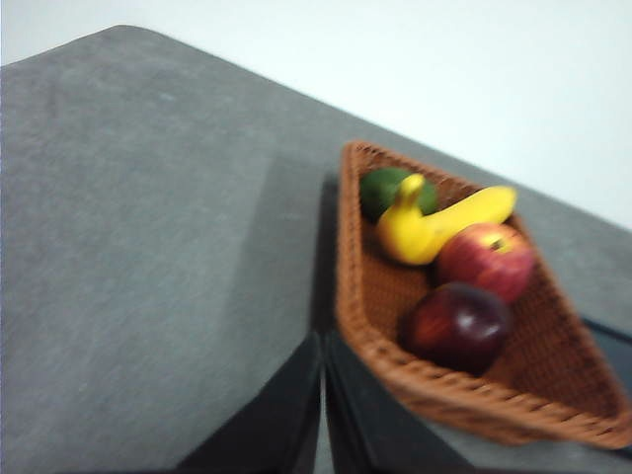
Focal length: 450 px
**Question:** If I'm looking through this camera, how far away is the spot at pixel [495, 91], in inches? Digits only.
**Answer:** 28

**Question:** What is the distance between the camera and the spot at pixel [355, 307], in inches? Digits only.
**Answer:** 10

**Question:** Is the gap between the camera and the spot at pixel [314, 204] smaller than 30 inches?
**Answer:** yes

**Question:** how far away is the spot at pixel [359, 167] from the camera in this shot
(in inches) Digits only.
**Answer:** 18

